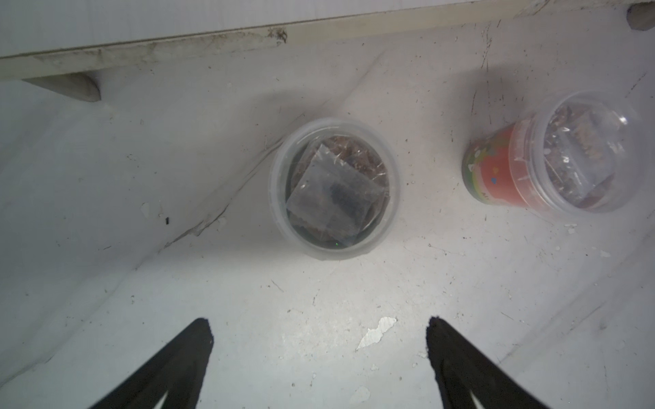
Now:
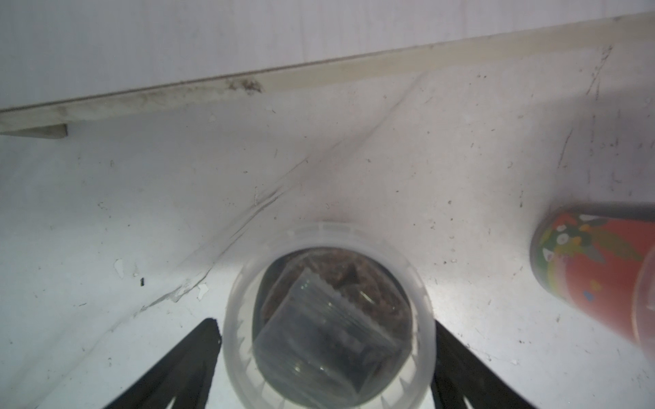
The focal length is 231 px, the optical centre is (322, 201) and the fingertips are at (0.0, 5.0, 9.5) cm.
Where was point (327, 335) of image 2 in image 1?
[337, 190]
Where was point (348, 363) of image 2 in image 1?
[351, 207]
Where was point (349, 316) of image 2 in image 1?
[351, 175]
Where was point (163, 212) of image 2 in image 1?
[187, 160]
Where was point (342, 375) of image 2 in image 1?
[348, 216]
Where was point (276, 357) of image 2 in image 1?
[304, 210]
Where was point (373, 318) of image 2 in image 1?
[365, 175]
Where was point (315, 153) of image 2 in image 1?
[309, 109]
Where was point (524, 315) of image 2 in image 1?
[463, 218]
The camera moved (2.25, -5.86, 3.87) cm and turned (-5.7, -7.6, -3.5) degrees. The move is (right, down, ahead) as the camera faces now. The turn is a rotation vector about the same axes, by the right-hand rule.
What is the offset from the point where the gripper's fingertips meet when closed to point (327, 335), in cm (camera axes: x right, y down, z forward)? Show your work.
Same point in image 1: (337, 190)
Lens distortion: small
Without the rotation = (337, 190) rotated by (5.7, 7.6, 3.5) degrees = (370, 168)
Shift in y = 168 − 335 = -167 px
Pixels from centre = 168 − 201 = -33 px
Depth = (focal length × move down − pixels from centre × move ahead) ÷ shift = (231 × (-5.86) − (-33) × 3.87) ÷ (-167) = (-1353.66 − (-127.71)) ÷ (-167) = -1225.95 ÷ (-167) = 7.3 cm
Right of the camera ≈ 0.2 cm
Down from the camera ≈ 4.0 cm
From the fingertips = (right, down, depth) − fingertips = (0.2, 4.0, 7.3) − (0.0, 5.0, 9.5) = (0.2, -1.0, -2.2) cm
Would the fingertips close on that exact spot? no
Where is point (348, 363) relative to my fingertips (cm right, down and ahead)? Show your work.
Same point in image 1: (351, 207)
Lens distortion: small
Without the rotation = (351, 207) rotated by (5.7, 7.6, 3.5) degrees = (383, 187)
Shift in y = 187 − 363 = -176 px
Pixels from centre = 187 − 201 = -14 px
Depth = (focal length × move down − pixels from centre × move ahead) ÷ shift = (231 × (-5.86) − (-14) × 3.87) ÷ (-176) = (-1353.66 − (-54.18)) ÷ (-176) = -1299.48 ÷ (-176) = 7.4 cm
Right of the camera ≈ 0.8 cm
Down from the camera ≈ 4.9 cm
From the fingertips = (right, down, depth) − fingertips = (0.8, 4.9, 7.4) − (0.0, 5.0, 9.5) = (0.8, -0.1, -2.1) cm
Would the fingertips close on that exact spot? maybe
